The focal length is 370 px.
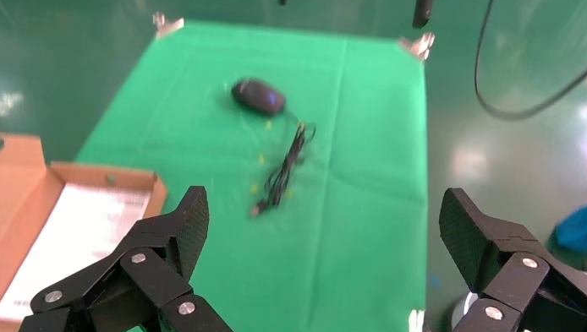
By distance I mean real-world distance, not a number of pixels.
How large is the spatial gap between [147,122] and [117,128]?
52mm

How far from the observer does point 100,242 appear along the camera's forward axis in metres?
0.535

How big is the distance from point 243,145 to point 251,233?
0.552ft

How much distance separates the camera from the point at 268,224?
1.787 feet

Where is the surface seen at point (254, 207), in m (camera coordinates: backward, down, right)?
(-0.563, 0.064, -0.059)

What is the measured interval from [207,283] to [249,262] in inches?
2.42

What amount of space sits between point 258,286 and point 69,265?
267 millimetres

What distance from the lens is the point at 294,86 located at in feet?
2.352

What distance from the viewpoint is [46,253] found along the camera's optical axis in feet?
1.727

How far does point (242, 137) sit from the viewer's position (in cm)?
64.7

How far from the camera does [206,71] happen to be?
754 millimetres

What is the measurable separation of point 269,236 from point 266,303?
0.318ft

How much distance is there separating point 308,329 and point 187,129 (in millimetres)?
398

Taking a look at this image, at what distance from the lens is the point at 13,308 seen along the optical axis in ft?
1.583

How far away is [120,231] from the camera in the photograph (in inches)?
21.42

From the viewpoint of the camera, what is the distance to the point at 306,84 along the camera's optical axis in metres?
0.719

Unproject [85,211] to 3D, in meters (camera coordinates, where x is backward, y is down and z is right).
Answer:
(-0.566, 0.070, -0.316)

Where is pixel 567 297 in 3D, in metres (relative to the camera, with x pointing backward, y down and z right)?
(-0.095, 0.036, 0.074)
